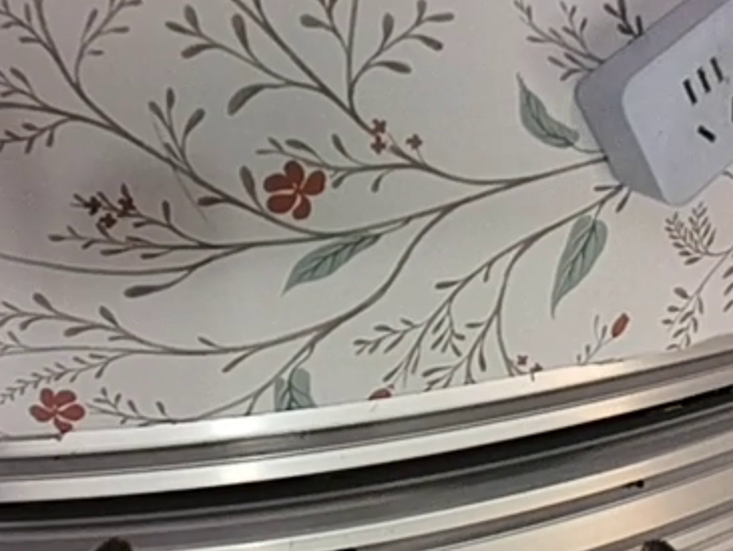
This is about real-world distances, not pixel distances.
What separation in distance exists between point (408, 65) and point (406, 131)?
18 millimetres

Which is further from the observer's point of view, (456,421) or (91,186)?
(456,421)

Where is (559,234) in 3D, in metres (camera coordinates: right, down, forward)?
(0.060, -0.012, 0.207)

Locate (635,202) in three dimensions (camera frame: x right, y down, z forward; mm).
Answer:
(88, -23, 212)

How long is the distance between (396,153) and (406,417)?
8.8 cm

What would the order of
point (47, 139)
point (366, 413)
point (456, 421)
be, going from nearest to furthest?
point (47, 139), point (366, 413), point (456, 421)

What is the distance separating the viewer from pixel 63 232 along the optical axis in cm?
16.8

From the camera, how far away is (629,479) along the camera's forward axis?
246 mm

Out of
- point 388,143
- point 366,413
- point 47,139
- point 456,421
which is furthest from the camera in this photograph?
point 456,421

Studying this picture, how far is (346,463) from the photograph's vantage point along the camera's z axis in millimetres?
225

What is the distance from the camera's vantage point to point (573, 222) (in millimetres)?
207

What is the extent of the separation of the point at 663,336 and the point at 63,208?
0.201 m

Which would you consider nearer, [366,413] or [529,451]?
[366,413]

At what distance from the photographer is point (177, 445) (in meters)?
0.201

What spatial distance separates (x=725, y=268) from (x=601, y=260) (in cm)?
6.0

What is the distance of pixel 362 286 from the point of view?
0.195 m

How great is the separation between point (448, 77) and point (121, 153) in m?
0.091

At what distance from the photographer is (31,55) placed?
0.154 meters

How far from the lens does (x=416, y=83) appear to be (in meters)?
0.182

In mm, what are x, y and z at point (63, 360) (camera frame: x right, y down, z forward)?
(-84, 25, 178)

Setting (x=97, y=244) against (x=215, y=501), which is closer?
(x=97, y=244)

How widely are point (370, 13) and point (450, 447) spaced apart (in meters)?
0.144

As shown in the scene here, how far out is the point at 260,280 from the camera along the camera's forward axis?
186mm
